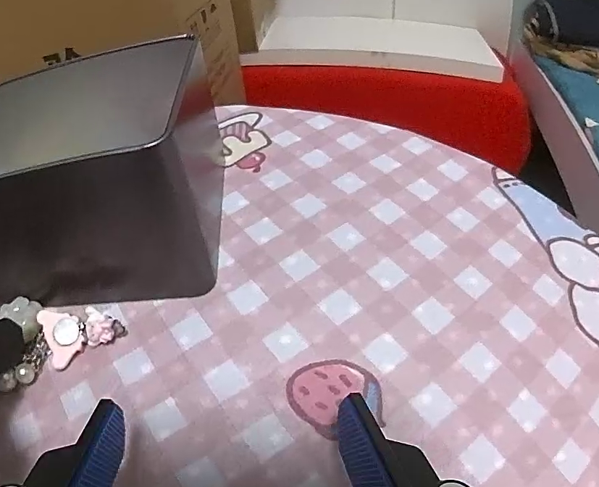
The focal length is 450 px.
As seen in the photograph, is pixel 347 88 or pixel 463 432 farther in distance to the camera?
pixel 347 88

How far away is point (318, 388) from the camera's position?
140mm

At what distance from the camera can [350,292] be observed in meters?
0.17

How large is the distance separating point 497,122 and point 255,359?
1.16m

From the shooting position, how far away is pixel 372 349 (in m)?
0.15

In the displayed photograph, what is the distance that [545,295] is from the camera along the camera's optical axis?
0.532 ft

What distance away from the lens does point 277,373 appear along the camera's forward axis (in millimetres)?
144

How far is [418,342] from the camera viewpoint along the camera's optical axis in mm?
151

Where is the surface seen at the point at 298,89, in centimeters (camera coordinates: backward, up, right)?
(-112.6, 40.2, 0.6)

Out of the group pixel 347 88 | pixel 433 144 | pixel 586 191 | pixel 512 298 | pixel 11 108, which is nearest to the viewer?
pixel 512 298

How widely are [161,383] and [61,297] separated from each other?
57 millimetres

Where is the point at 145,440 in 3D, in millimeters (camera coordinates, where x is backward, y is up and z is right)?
(-128, -63, -48)

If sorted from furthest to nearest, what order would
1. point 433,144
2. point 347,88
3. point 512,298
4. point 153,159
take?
point 347,88 → point 433,144 → point 512,298 → point 153,159

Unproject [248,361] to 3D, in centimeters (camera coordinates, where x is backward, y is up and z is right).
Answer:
(-14.8, -4.0, -1.7)

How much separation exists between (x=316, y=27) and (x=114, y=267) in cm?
126.3

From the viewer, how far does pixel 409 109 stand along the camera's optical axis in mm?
1125

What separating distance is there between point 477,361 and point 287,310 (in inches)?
2.82

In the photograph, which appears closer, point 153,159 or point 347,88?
point 153,159

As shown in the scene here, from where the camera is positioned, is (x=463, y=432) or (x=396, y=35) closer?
(x=463, y=432)

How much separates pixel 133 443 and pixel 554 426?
142mm

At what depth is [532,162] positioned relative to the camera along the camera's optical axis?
1.38 m

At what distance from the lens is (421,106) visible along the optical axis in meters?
1.11

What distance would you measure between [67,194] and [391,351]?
0.12m
